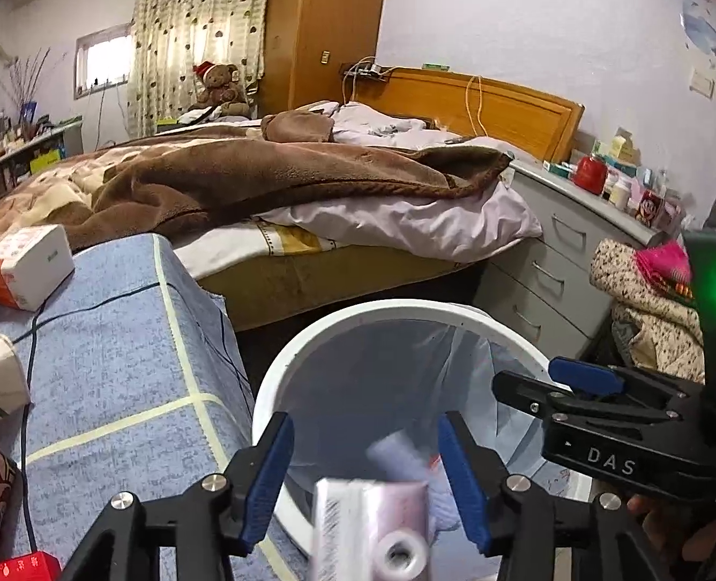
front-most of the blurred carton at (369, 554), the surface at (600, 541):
The surface at (600, 541)
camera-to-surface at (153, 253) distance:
34 centimetres
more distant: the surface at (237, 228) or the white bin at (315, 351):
The surface at (237, 228)
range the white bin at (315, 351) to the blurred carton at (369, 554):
17 centimetres
